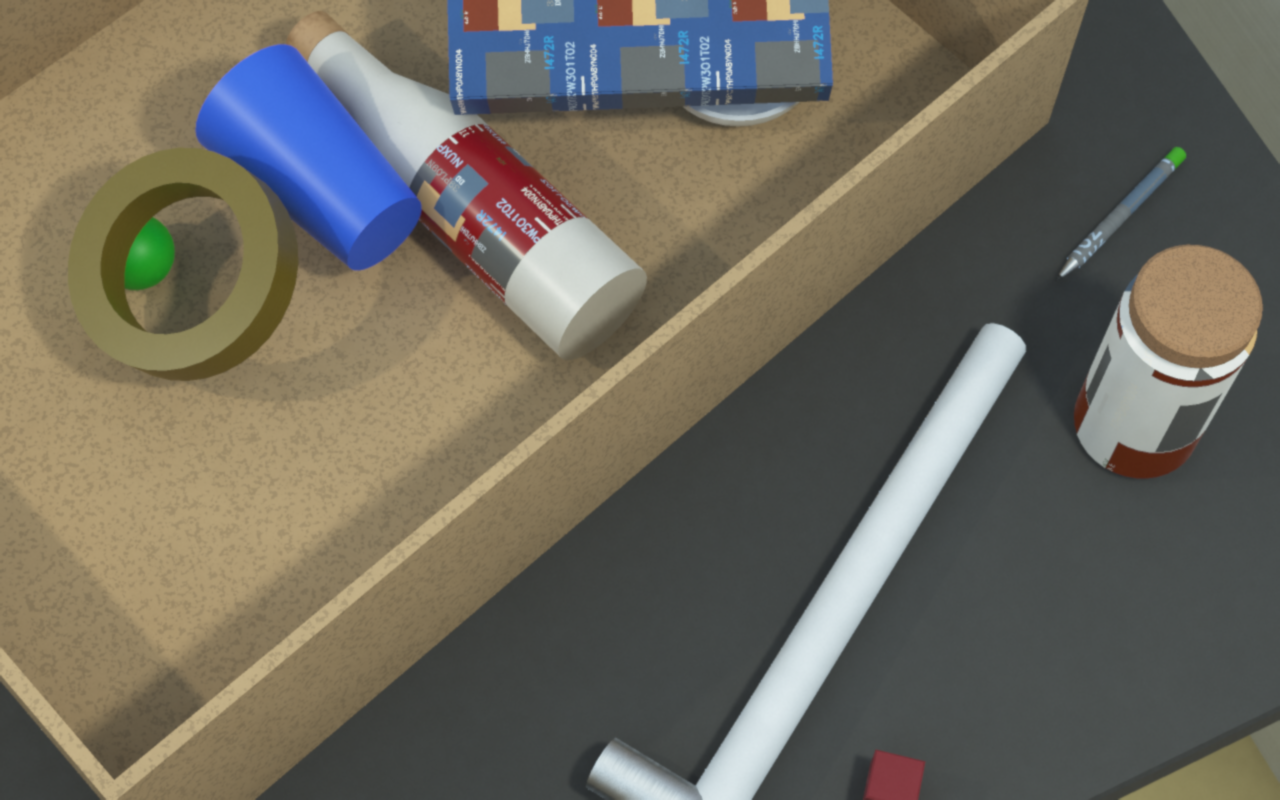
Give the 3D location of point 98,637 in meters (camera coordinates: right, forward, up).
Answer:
(-0.258, 1.033, -0.113)

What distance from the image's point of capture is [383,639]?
0.978 metres

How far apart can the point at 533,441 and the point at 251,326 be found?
0.550 feet

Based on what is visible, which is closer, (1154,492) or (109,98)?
(1154,492)

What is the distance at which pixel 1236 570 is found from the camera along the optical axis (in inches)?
41.67

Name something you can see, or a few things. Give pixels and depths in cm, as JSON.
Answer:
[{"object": "jar", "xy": [1167, 360], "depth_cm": 97.1}]

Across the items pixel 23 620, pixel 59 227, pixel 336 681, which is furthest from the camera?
pixel 59 227

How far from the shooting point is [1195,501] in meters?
1.074

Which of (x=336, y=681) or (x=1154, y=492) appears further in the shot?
(x=1154, y=492)

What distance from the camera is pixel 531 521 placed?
1012 mm

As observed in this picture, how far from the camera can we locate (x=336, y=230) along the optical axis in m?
1.063

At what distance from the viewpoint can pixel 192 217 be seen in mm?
1135

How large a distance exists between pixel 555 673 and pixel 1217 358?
1.113 feet

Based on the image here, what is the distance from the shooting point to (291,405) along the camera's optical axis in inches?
42.84

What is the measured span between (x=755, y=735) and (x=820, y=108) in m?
0.361

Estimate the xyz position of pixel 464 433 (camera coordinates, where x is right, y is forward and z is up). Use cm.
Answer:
(-8.8, 108.3, -1.7)

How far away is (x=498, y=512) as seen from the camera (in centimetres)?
97.1

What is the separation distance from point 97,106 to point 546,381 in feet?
0.966
